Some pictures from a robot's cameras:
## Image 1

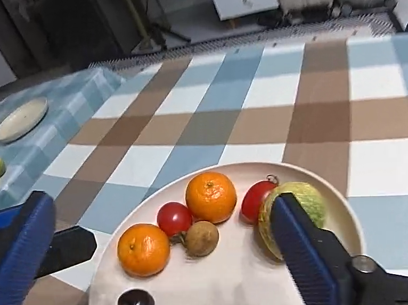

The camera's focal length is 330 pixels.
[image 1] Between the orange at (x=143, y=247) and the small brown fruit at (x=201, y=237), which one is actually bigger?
The orange.

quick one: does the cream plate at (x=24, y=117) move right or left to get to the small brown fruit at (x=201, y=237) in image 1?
Right.

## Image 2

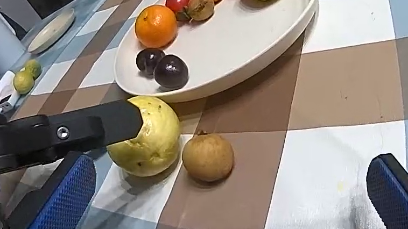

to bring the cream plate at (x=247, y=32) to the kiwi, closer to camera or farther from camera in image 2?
Closer.

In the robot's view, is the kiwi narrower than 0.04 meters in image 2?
Yes.

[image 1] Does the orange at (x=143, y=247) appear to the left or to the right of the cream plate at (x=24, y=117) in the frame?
Right.

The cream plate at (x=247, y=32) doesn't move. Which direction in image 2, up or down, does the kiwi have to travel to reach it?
Up.

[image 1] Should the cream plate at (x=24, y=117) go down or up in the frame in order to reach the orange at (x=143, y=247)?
Down.

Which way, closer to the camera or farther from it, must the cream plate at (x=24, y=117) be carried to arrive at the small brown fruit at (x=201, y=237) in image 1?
Closer.

